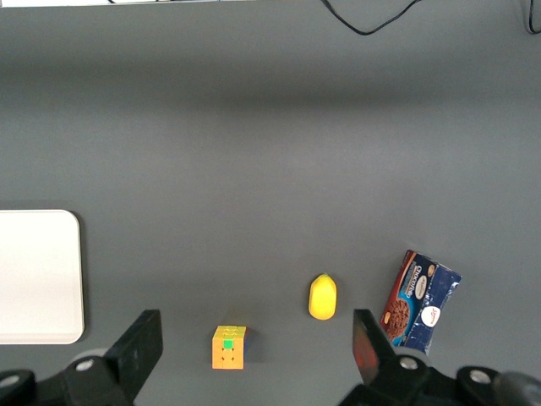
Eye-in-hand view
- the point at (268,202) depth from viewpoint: 62 centimeters
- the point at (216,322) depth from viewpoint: 64 centimeters
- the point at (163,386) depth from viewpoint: 65 centimeters
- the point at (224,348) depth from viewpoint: 58 centimeters
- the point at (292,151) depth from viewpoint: 61 centimeters
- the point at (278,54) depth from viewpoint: 60 centimeters
